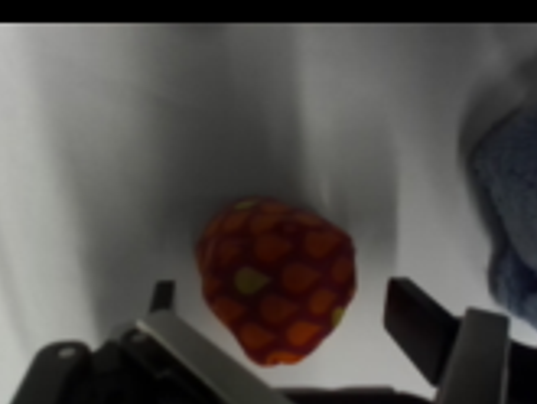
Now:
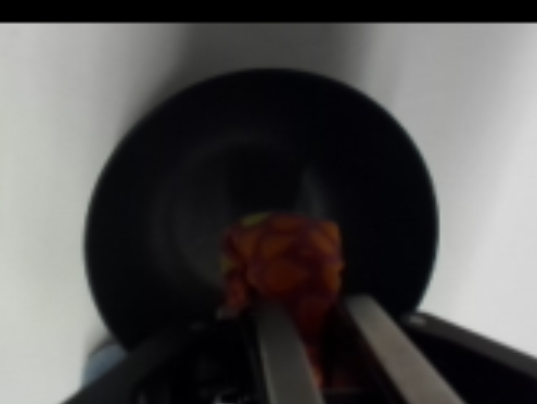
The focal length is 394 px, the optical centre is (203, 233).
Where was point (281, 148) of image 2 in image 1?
out of view
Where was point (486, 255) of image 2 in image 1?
out of view
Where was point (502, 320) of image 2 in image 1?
out of view
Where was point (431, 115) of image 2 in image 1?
out of view
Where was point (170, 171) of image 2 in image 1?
out of view
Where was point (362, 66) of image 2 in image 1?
out of view
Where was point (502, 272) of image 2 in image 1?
out of view
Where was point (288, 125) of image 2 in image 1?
out of view
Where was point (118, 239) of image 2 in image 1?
out of view
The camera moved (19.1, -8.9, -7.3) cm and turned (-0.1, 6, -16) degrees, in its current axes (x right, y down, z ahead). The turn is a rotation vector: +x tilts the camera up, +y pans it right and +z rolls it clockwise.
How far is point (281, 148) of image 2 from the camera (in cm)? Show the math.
In image 1: out of view, so can't triangulate
Estimated depth ≈ 23.4 cm
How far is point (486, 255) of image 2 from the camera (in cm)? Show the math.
In image 1: out of view, so can't triangulate
Estimated depth ≈ 27.4 cm
